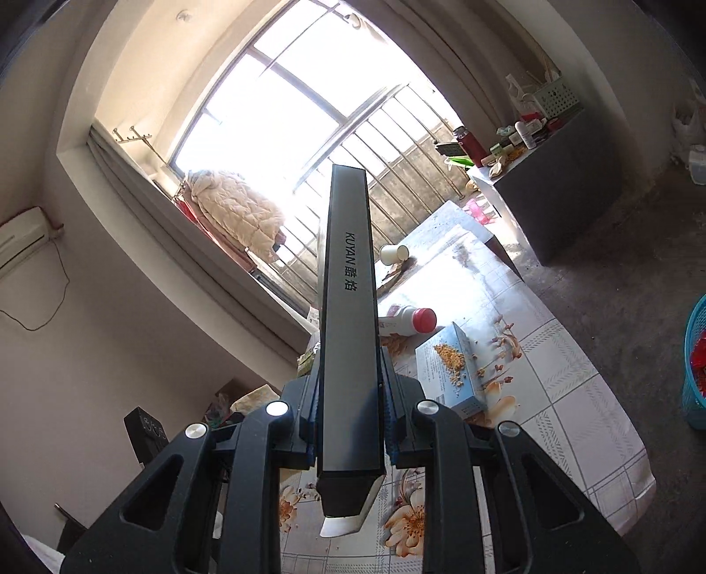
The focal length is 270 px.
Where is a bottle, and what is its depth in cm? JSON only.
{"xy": [403, 319], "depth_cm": 44.2}
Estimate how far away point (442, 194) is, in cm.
215.4
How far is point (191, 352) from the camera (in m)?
1.351
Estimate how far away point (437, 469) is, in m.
0.055
